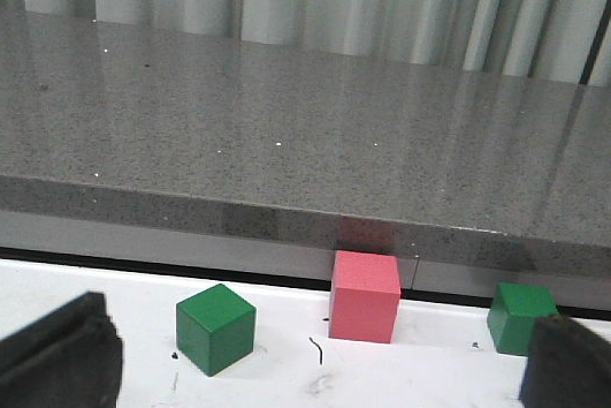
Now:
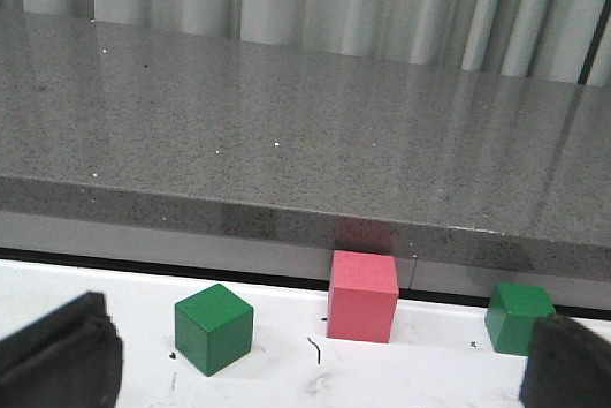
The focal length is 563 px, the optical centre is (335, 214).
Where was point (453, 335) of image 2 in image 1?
[455, 336]
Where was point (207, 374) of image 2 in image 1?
[209, 374]
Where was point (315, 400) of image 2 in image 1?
[318, 400]
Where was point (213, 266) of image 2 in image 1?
[215, 266]
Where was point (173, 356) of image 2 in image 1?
[174, 356]
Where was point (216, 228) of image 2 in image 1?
[218, 228]
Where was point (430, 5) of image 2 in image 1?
[432, 5]
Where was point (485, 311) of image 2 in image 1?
[486, 312]
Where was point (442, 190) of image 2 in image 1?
[444, 190]
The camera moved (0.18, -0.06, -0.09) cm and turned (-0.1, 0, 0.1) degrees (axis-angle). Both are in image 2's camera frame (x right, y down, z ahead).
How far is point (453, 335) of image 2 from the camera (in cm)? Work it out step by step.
Match in image 1: (455, 336)
Lens distortion: small
Without the rotation = (455, 336) rotated by (0.1, 0, -0.1) degrees = (455, 335)
Parallax in x = 455 - 453 = 2 px, too small to triangulate
Depth by eye: about 55.4 cm
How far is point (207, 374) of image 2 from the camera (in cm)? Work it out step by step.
Match in image 1: (209, 374)
Lens distortion: small
Without the rotation = (209, 374) rotated by (0.1, 0, -0.1) degrees = (209, 373)
Parallax in x = 209 - 207 = 2 px, too small to triangulate
Depth by eye: about 46.8 cm
